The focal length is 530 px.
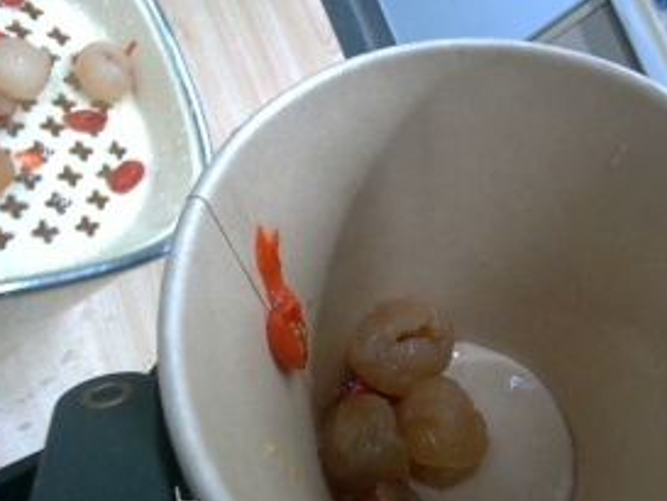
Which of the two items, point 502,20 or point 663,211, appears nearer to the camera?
point 663,211

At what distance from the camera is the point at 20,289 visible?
0.471ft

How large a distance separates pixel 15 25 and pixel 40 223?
0.07 meters

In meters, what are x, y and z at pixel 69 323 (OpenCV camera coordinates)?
(-0.125, 0.035, 0.273)

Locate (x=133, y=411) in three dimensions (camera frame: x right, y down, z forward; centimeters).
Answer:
(-2.4, 2.0, 6.9)

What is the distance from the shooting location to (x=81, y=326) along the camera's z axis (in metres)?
0.28

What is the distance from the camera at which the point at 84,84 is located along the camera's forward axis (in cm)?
20.2

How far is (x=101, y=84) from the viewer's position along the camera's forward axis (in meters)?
0.20

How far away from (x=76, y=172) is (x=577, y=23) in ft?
4.62

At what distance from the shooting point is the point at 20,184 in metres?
0.18

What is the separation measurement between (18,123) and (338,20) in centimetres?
155.1

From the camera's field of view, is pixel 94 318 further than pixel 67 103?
Yes

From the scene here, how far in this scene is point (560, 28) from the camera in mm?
1304

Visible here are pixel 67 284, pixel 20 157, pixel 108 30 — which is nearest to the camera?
pixel 67 284

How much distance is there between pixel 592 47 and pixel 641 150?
1.42 m

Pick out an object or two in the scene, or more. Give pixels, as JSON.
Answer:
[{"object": "paper cup", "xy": [499, 314]}]

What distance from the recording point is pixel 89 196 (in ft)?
0.63

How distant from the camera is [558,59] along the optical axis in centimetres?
8.3
